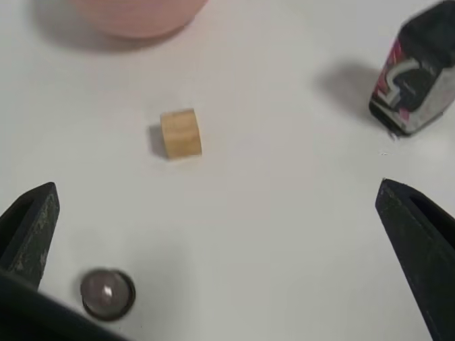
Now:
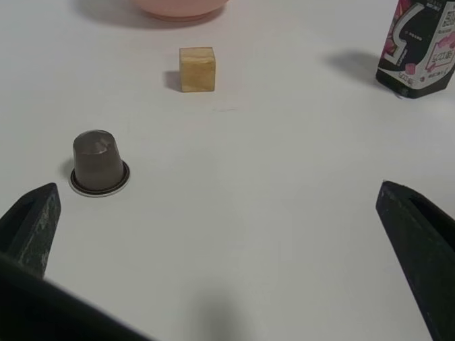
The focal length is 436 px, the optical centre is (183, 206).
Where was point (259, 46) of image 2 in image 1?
[242, 67]
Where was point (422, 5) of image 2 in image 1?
[417, 63]
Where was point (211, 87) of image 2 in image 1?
[197, 152]
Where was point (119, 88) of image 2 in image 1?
[104, 161]
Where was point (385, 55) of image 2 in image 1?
[378, 92]
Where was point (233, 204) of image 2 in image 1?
[234, 317]
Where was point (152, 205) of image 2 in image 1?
[161, 328]
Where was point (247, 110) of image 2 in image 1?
[237, 180]
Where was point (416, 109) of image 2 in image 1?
[409, 150]
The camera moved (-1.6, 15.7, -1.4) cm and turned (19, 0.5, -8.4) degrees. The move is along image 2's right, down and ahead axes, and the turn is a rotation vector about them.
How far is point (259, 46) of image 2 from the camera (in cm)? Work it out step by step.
Match in image 1: (242, 67)
Lens distortion: small
Without the rotation = (242, 67) rotated by (-19, -0.5, 8.4) degrees = (244, 225)
Disparity in y = 225 - 46 = 179 px
Pixels from centre = 225 - 206 = 19 px
Depth = (focal length * move down - pixels from centre * move ahead) / disparity = (436 * 15.7 - 19 * (-1.4)) / 179 = (6845.2 - (-26.6)) / 179 = 6871.8 / 179 = 38.4 cm
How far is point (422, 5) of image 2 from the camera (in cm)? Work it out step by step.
Match in image 1: (417, 63)
Lens distortion: small
Without the rotation = (417, 63) rotated by (-19, -0.5, 8.4) degrees = (411, 246)
Disparity in y = 246 - 5 = 241 px
Pixels from centre = 246 - 206 = 40 px
Depth = (focal length * move down - pixels from centre * move ahead) / disparity = (436 * 15.7 - 40 * (-1.4)) / 241 = (6845.2 - (-56)) / 241 = 6901.2 / 241 = 28.6 cm
